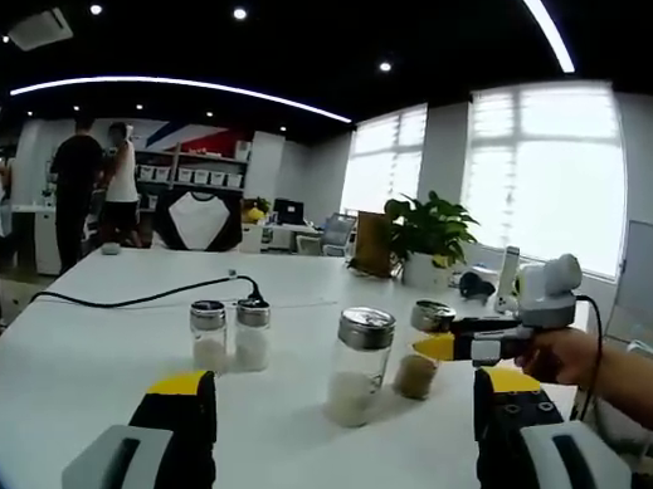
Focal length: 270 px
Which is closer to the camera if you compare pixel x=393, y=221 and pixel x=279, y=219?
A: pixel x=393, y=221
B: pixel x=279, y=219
A
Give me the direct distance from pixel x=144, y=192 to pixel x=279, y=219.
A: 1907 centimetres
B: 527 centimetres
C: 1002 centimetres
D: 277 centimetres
D
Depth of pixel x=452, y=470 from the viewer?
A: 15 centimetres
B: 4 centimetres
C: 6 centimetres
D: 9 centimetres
A
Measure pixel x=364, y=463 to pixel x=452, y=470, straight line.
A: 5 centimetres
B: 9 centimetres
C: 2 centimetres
B
